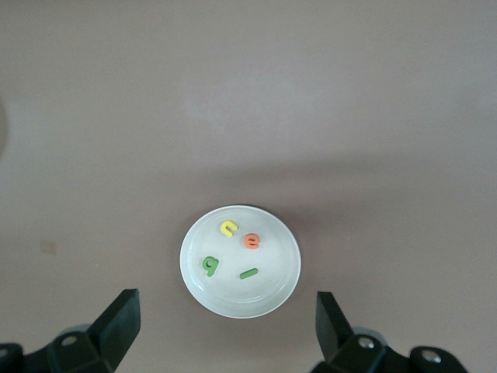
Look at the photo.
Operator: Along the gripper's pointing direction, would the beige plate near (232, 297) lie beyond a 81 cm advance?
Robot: no
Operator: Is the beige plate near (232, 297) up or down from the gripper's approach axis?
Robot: down
